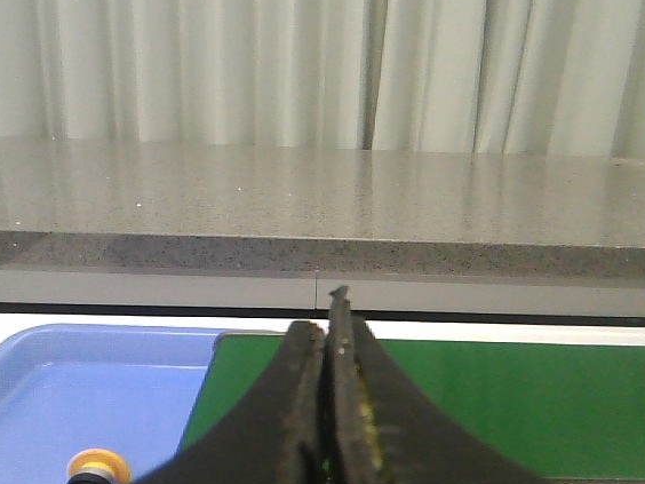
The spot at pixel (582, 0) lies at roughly 1087 mm from the camera.
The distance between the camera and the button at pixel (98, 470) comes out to 346 mm.
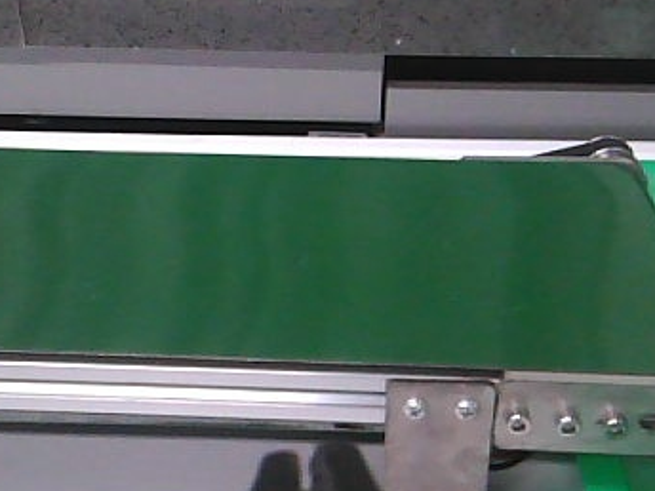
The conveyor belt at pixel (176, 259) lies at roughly 343 mm from the camera.
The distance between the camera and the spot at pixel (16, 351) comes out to 295 mm.
